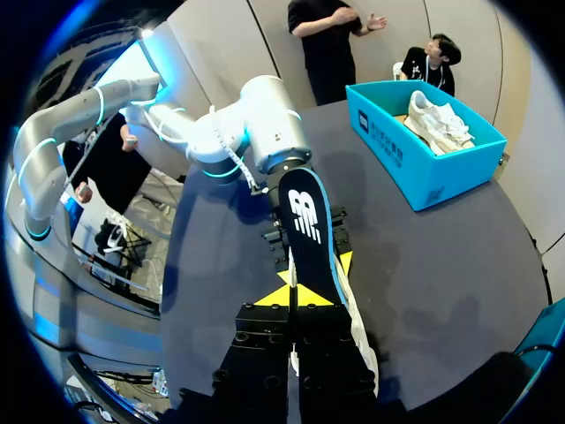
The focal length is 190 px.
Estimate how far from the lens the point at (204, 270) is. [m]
0.39 meters
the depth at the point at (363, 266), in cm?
30 centimeters
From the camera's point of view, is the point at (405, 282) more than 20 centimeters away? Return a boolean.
true
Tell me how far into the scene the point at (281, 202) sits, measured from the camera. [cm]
21 centimeters
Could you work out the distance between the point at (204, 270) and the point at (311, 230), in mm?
318 millimeters
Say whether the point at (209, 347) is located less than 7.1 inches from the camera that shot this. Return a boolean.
false
